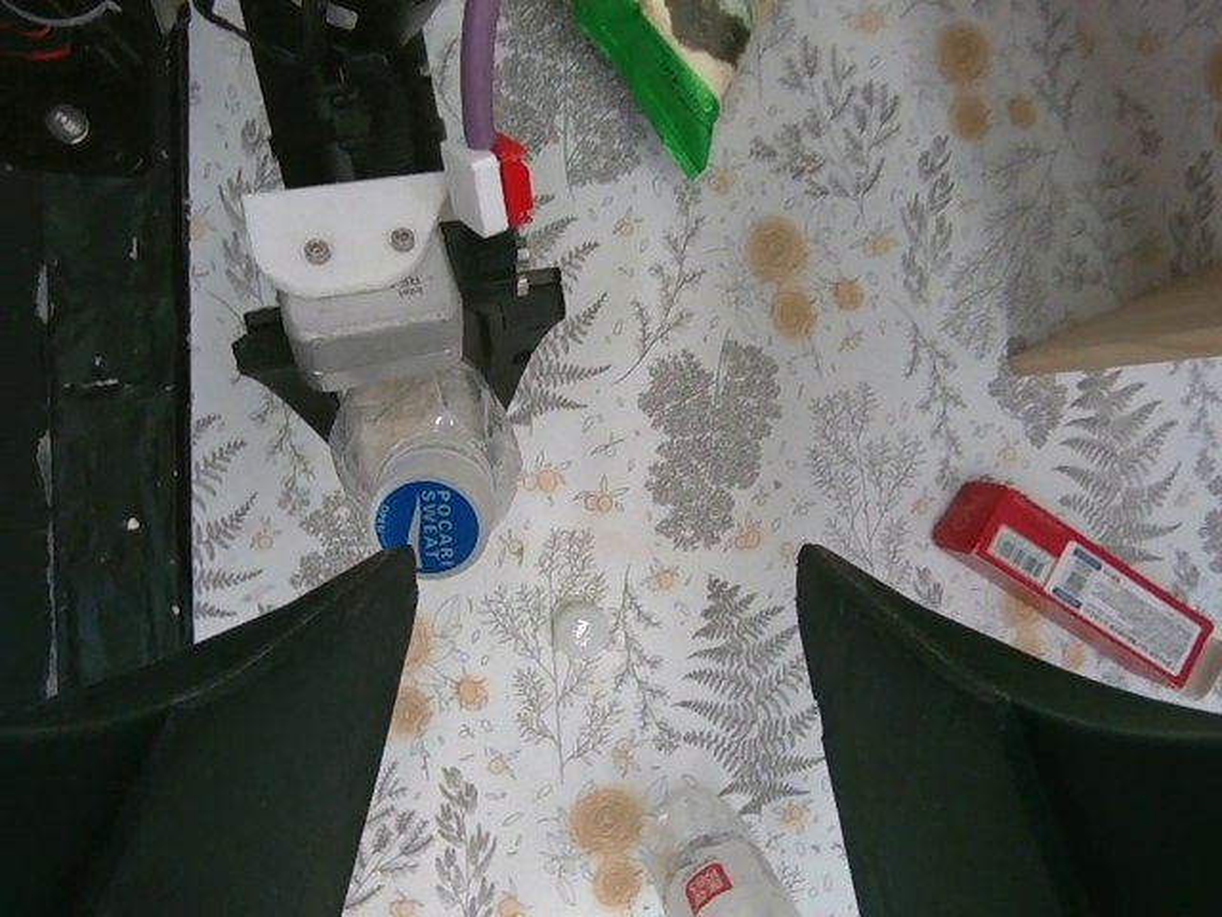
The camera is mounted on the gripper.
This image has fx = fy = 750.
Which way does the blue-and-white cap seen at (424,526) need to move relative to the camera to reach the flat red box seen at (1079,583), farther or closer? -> Farther.
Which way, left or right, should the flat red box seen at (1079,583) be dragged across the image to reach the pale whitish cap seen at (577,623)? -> Left.
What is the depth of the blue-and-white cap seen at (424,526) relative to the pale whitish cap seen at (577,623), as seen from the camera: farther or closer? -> Closer.
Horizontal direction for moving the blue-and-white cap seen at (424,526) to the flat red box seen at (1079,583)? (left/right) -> Right.
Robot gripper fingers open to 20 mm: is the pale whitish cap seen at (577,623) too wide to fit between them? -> Yes.
